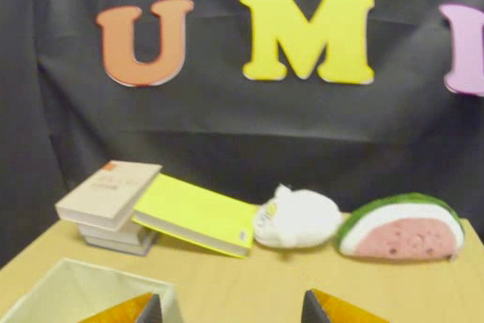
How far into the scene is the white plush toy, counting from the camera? 0.612 m
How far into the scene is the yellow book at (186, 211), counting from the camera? 0.634 m
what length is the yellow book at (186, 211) 0.257 m
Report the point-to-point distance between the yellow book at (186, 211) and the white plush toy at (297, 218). 0.237 m
